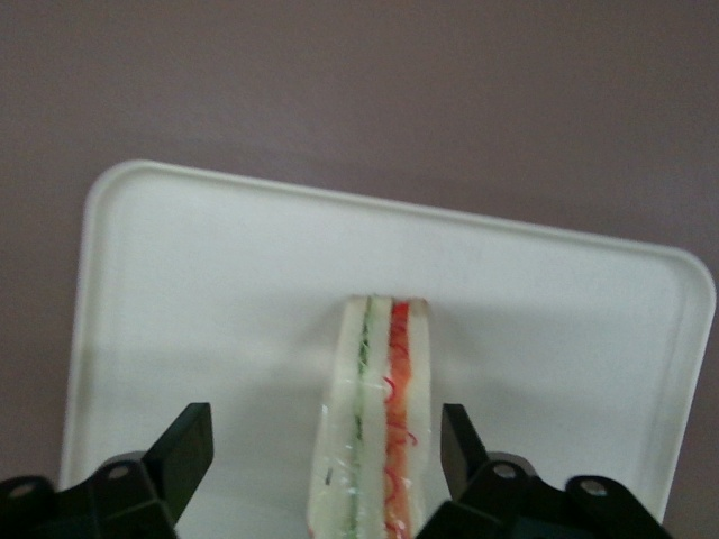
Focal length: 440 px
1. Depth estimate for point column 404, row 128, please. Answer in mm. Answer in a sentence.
The distance from the camera to point column 404, row 128 is 256 mm.
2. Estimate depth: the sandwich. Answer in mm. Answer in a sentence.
The z-distance from the camera to the sandwich is 209 mm.
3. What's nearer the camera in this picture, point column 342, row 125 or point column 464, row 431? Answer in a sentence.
Looking at point column 342, row 125 and point column 464, row 431, the camera sits closer to point column 464, row 431.
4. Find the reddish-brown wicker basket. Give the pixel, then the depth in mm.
I don't see the reddish-brown wicker basket anywhere in the frame.
